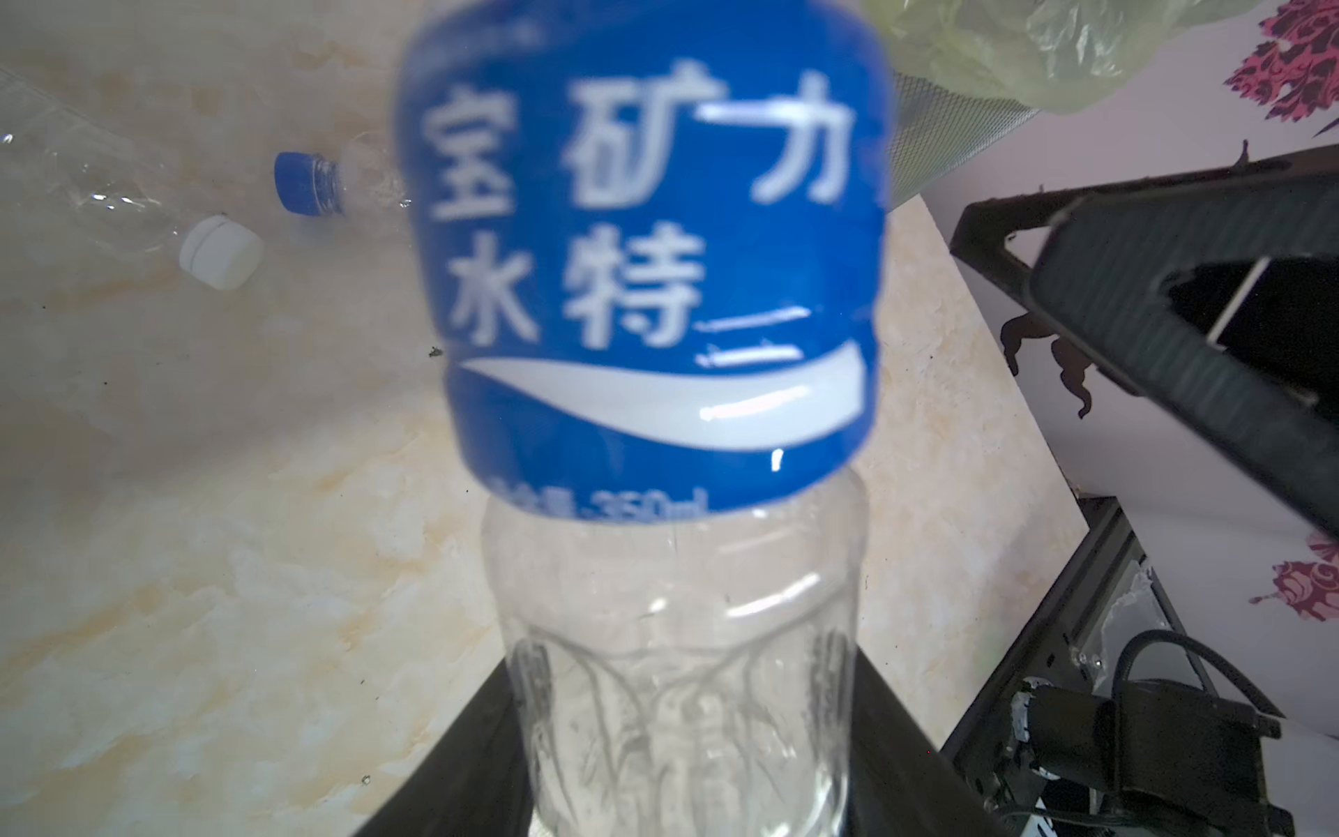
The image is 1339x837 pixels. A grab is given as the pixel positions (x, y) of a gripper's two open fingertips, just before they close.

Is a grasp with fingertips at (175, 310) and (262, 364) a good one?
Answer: No

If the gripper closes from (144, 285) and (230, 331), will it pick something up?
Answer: No

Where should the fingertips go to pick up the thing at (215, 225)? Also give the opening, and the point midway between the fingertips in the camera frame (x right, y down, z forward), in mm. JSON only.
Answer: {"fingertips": [[187, 301], [264, 227]], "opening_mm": 52, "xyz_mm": [-239, -67, 247]}

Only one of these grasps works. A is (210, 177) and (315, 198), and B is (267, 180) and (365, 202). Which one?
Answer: B

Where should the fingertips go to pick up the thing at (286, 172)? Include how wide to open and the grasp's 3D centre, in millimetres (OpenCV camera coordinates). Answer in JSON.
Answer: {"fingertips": [[265, 194], [362, 209]], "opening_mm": 46, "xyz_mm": [-212, -107, 272]}

